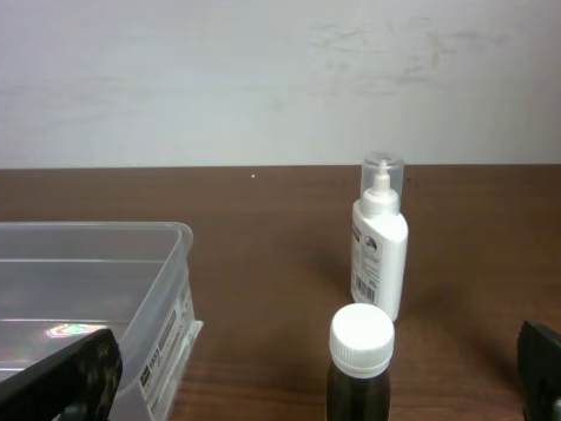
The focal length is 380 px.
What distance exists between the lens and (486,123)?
58.2 cm

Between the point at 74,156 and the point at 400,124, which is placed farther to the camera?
the point at 74,156

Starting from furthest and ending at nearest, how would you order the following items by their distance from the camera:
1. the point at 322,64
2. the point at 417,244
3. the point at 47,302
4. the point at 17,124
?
the point at 17,124
the point at 322,64
the point at 417,244
the point at 47,302

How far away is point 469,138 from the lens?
597mm

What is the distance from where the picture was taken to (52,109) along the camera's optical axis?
65.0 centimetres

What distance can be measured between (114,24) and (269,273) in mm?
450

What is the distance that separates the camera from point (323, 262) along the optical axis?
1.319ft

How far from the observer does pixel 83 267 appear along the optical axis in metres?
0.322

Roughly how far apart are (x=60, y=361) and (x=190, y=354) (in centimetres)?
25.4

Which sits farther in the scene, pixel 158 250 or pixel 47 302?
pixel 47 302

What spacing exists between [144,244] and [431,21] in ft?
1.593

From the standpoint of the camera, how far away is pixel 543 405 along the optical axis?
75 millimetres

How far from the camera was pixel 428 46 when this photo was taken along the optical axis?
540 mm

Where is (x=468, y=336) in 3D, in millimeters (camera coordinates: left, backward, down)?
(-154, -303, 103)

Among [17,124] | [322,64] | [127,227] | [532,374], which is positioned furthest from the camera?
[17,124]

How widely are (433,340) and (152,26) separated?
1.831ft

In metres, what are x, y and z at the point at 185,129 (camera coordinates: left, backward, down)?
(0.156, -0.644, -0.135)

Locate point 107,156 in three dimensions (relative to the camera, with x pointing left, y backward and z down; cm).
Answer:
(29.9, -68.3, -9.4)

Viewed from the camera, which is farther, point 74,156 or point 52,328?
point 74,156

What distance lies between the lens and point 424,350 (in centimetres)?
29.5

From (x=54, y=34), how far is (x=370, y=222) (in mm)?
580

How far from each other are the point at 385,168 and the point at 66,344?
0.299 metres

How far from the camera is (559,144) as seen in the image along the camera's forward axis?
581 millimetres
